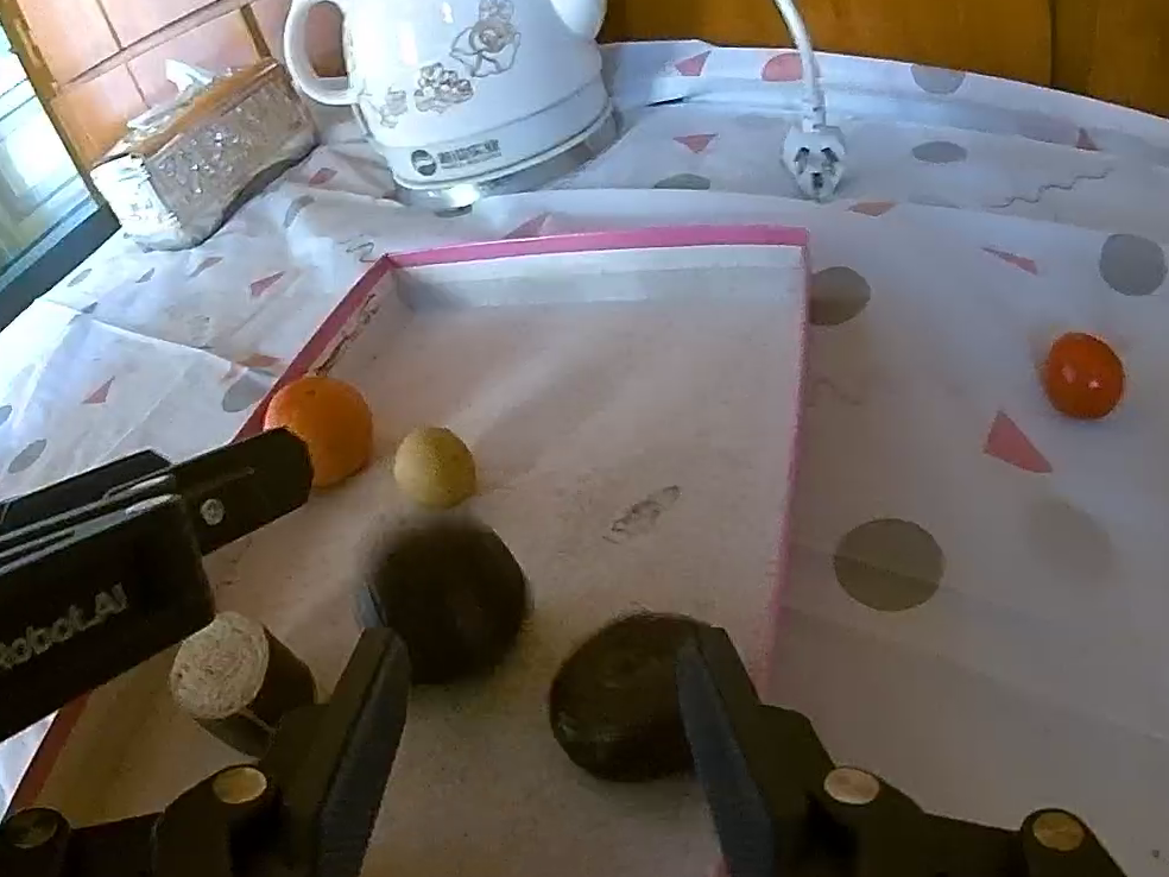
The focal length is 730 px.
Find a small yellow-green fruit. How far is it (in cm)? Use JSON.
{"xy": [436, 474], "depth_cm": 22.4}
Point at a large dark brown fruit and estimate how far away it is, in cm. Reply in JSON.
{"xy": [614, 695], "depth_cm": 14.8}
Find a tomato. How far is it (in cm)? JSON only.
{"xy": [1082, 378], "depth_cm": 18.3}
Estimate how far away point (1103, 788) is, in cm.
11.9
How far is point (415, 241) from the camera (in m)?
0.367
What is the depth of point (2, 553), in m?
0.085
